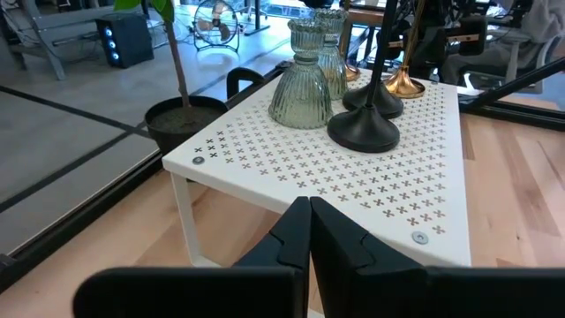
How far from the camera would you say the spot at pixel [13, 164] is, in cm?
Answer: Approx. 195 cm.
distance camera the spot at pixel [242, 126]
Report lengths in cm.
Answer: Approx. 30 cm.
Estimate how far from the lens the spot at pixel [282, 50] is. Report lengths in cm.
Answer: Approx. 449 cm.
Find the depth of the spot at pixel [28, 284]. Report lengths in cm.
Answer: Approx. 31 cm.
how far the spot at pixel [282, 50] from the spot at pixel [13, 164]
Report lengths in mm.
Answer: Approx. 3594 mm.
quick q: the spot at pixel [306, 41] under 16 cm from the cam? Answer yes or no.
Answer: No.
